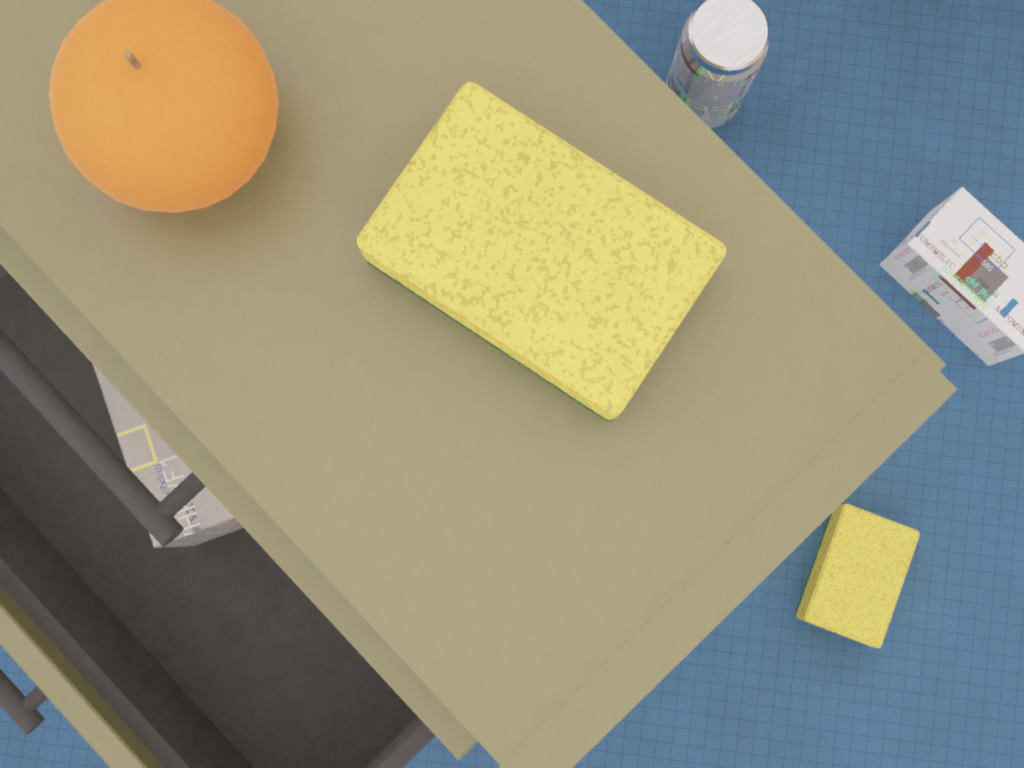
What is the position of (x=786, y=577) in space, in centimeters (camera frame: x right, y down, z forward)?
(22.5, 15.8, 106.3)

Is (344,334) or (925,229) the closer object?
(344,334)

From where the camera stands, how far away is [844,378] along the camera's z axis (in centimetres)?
44.9

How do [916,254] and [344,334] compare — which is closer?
[344,334]

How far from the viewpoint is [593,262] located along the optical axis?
0.425 metres

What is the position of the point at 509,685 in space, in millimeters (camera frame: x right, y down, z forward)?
(-1, 102, 437)

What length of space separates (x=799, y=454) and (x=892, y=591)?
62.6cm

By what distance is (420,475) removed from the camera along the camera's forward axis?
446 mm

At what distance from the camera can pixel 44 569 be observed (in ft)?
2.103

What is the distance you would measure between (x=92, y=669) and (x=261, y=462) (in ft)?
0.693

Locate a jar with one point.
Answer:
[719, 57]

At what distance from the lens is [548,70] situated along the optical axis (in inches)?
18.19

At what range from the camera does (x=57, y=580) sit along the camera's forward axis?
0.644m

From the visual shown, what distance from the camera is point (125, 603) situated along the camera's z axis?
67.9cm

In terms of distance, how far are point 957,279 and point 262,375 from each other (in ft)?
2.337

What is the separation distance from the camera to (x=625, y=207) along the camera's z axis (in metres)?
0.427

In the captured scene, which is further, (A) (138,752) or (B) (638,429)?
(A) (138,752)

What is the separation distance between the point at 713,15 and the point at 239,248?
0.616 meters
